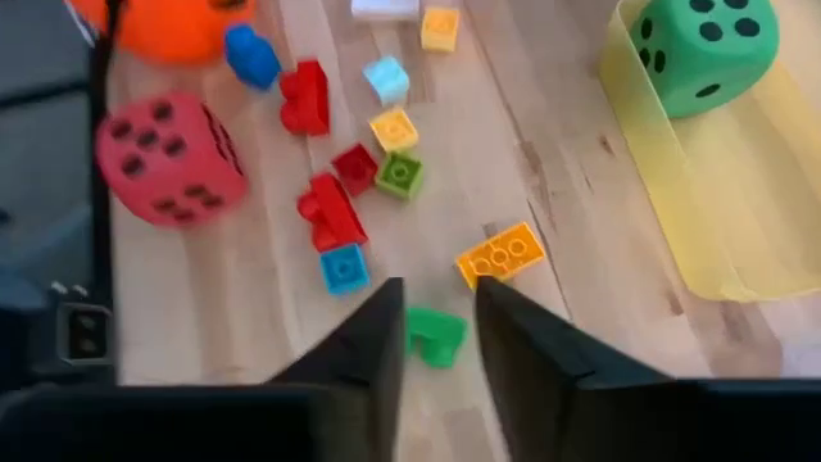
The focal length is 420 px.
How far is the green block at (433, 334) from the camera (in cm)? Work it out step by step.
Real size: about 4.0 cm
Opposite edges: (427, 365), (439, 311)
Size in the image = sqrt((439 - 427)^2 + (365 - 311)^2) = 55 px
Distance from the camera = focal length * real size / size in the image = 420 * 4.0 / 55 = 30.5 cm
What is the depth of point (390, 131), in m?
0.361
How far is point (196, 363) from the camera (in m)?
0.334
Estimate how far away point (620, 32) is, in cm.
33.0
